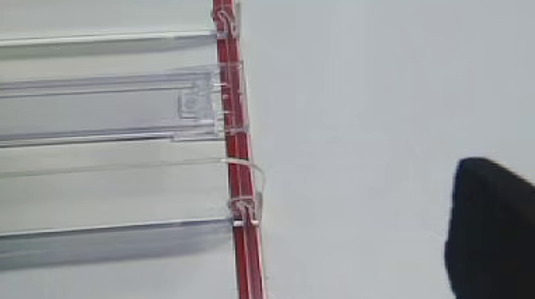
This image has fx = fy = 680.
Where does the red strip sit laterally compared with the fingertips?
Right by 0.7 in
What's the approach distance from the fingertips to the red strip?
5.4 in
